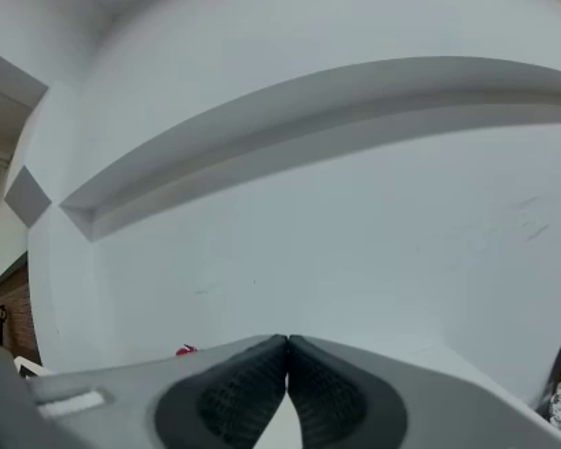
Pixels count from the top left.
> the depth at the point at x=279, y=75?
44.3 cm.
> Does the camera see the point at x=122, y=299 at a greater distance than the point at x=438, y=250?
Yes.
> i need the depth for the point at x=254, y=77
45.7 cm.
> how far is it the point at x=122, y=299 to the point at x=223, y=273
47.5 cm.
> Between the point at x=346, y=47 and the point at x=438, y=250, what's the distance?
57.5 cm.
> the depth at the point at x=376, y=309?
46.9 cm.
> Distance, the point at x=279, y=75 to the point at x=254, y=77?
6.4 cm.
